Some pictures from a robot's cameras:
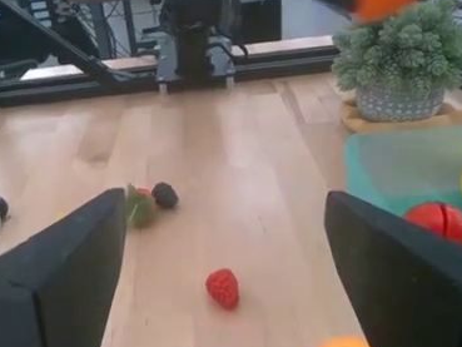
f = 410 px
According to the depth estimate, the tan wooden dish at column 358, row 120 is 47.7 cm from the camera.
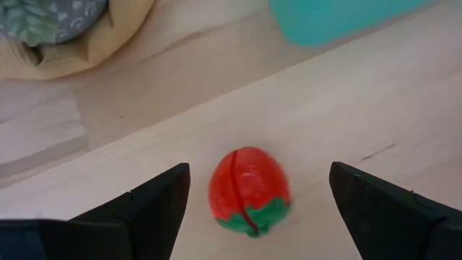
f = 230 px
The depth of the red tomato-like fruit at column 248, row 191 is 11.7 cm.
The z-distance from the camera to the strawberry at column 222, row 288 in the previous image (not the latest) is 29.6 cm.
